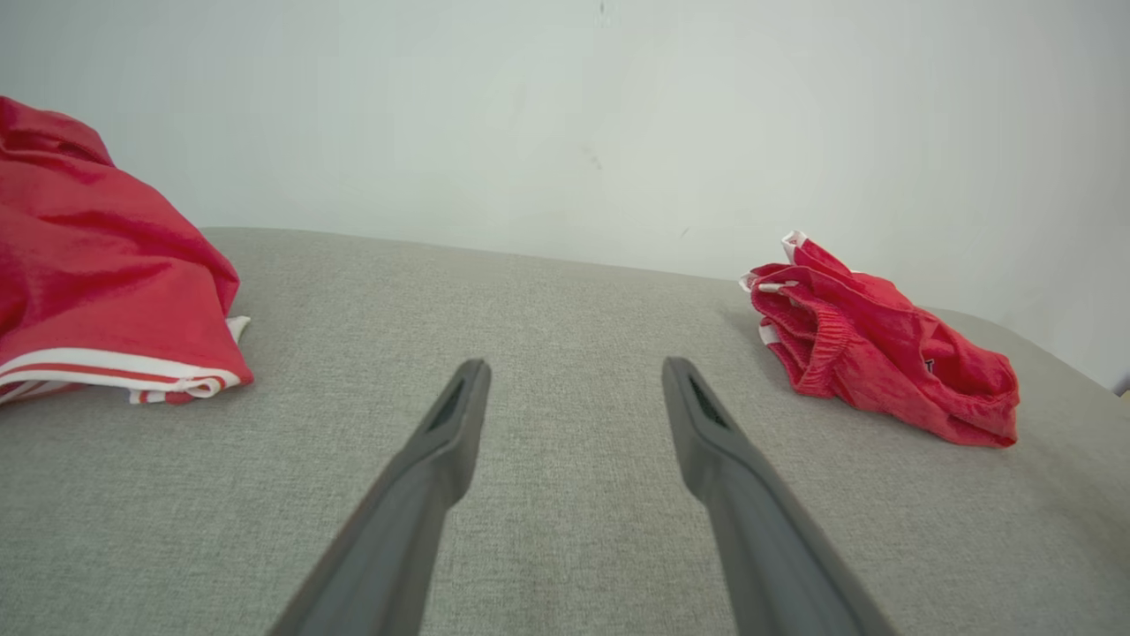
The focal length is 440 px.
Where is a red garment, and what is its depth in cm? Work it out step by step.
Position in the image: (865, 347)
Edges: (853, 406), (910, 303)
Apparent span = √((910 - 853)² + (406 - 303)²) = 118 px
Real span ≈ 7.5 cm
Distance from the camera = focal length × real span / apparent span = 440 × 7.5 / 118 = 28.0 cm
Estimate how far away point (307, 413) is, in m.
0.220
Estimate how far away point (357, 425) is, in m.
0.218
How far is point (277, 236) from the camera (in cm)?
41.2
